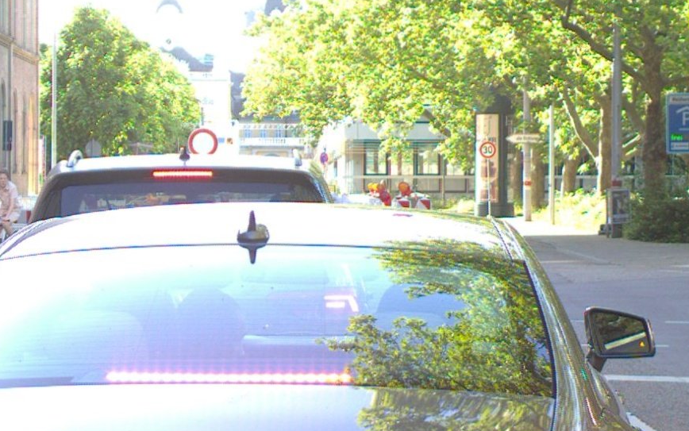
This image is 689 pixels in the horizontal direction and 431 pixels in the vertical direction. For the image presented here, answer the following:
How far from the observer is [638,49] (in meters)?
79.7

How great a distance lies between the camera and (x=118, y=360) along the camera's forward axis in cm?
579

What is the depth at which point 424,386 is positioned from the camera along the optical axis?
5402 millimetres

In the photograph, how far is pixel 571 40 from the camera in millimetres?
70195
